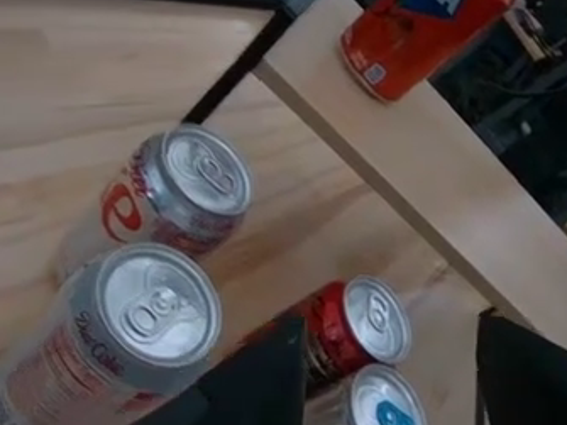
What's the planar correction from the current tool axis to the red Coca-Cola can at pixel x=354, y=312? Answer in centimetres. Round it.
1 centimetre left, 8 centimetres down.
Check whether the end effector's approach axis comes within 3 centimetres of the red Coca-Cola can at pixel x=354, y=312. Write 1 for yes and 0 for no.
0
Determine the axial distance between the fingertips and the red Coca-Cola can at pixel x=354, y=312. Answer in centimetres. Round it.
18 centimetres forward.
